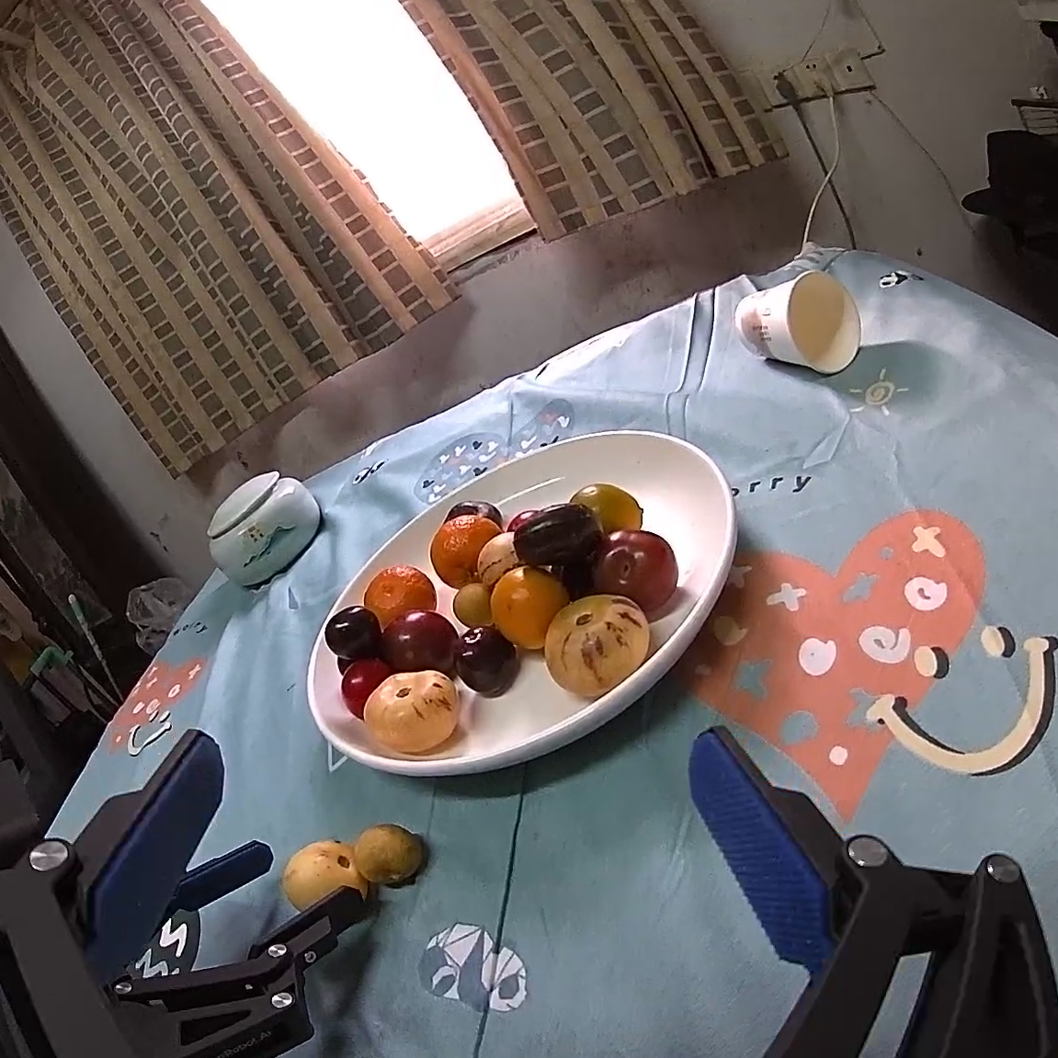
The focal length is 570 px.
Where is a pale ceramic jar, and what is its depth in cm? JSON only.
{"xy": [265, 523], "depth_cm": 57.8}
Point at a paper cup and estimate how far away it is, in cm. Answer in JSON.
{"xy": [806, 319], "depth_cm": 30.0}
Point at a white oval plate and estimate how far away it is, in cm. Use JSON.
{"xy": [678, 485], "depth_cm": 29.8}
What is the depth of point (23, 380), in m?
1.26
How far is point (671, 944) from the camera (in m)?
0.14
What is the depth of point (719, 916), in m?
0.14
